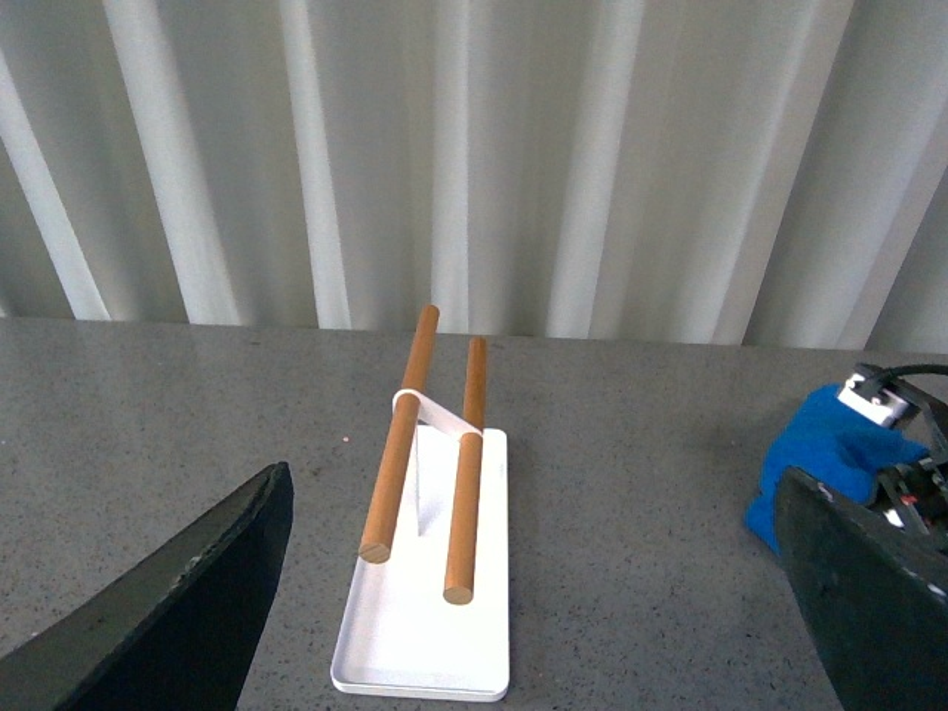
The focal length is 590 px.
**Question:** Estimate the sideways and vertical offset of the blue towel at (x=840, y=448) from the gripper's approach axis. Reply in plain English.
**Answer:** Shift 23.6 cm to the right and 17.4 cm down.

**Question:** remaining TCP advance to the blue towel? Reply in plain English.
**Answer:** I'd say 23.2 cm.

